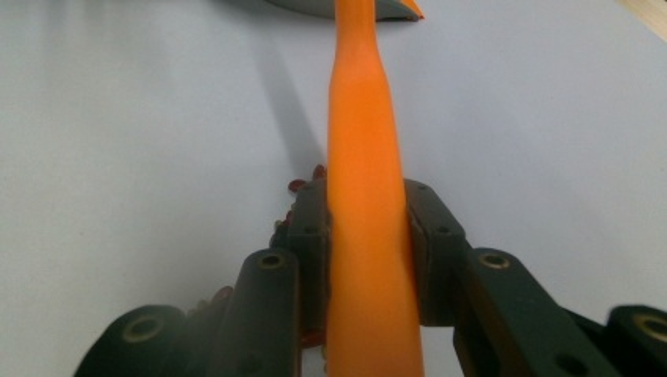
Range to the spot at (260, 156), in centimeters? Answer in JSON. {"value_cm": 18.1}
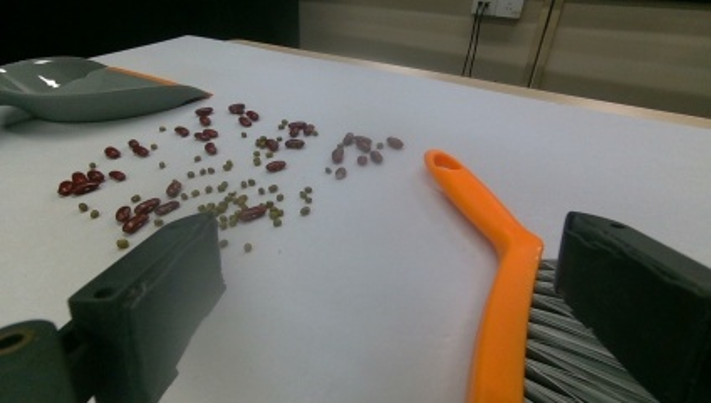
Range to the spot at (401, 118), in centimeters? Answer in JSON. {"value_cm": 34.1}
